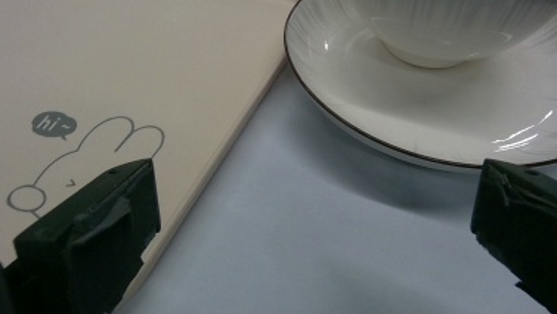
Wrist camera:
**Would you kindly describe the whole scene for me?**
A pale bowl or cup rests on a glossy white dish with a dark rim at the upper right. To the left is a flat cream-coloured item with a printed cartoon, and both sit on a light bluish-grey surface. Two dark gripper fingers reach in from the lower left and the right edge.

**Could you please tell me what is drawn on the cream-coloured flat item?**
It has a simple grey line drawing of a cartoon character with a small speech bubble that says "hi~".

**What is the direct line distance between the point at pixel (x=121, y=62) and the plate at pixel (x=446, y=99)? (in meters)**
0.218

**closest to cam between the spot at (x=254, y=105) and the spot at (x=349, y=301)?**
spot at (x=349, y=301)

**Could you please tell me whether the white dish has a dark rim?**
Yes, it does.

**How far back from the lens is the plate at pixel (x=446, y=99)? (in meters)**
0.184

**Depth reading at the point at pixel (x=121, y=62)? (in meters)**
0.230

